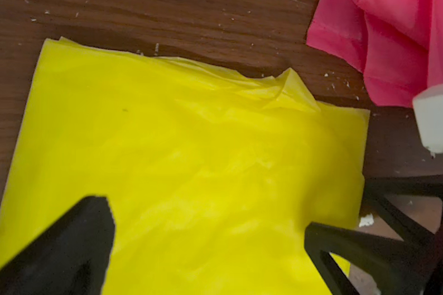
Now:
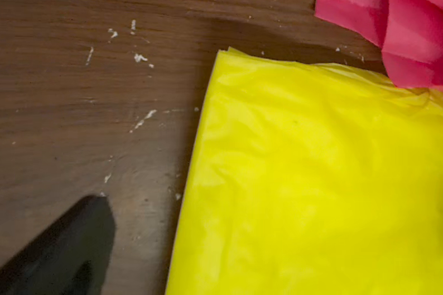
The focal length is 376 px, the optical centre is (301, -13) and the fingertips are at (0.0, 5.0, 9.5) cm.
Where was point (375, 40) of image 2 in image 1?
[358, 67]
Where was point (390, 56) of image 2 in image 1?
[370, 79]
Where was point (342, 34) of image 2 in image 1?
[330, 61]
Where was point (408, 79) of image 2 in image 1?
[384, 99]
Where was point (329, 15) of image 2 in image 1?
[318, 44]
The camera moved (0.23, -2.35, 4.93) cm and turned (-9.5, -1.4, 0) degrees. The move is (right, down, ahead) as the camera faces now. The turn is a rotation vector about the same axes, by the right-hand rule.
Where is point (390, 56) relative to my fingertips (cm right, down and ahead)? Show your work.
Same point in image 1: (370, 79)
Lens distortion: small
With the camera's turn undone = (370, 79) rotated by (9.5, 1.4, 0) degrees = (378, 15)
Disparity in y = 15 - 56 = -41 px
Pixels from centre = 15 - (-13) = 28 px
Depth = (focal length * move down - pixels from centre * move ahead) / disparity = (376 * (-2.35) - 28 * 4.93) / (-41) = (-883.6 - 138.04) / (-41) = -1021.64 / (-41) = 24.9 cm
Right of the camera ≈ 5.9 cm
Down from the camera ≈ 4.2 cm
Offset = (right, down, depth) - fingertips = (5.9, 4.2, 24.9) - (0.0, 5.0, 9.5) = (5.9, -0.8, 15.4) cm
Would the fingertips close on that exact spot? no
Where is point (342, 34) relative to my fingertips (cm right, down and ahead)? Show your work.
Same point in image 1: (330, 61)
Lens distortion: small
With the camera's turn undone = (330, 61) rotated by (9.5, 1.4, 0) degrees = (339, -2)
Disparity in y = -2 - 34 = -36 px
Pixels from centre = -2 - (-13) = 11 px
Depth = (focal length * move down - pixels from centre * move ahead) / disparity = (376 * (-2.35) - 11 * 4.93) / (-36) = (-883.6 - 54.23) / (-36) = -937.83 / (-36) = 26.1 cm
Right of the camera ≈ 2.9 cm
Down from the camera ≈ 3.1 cm
Offset = (right, down, depth) - fingertips = (2.9, 3.1, 26.1) - (0.0, 5.0, 9.5) = (2.9, -1.9, 16.6) cm
Would the fingertips close on that exact spot? no
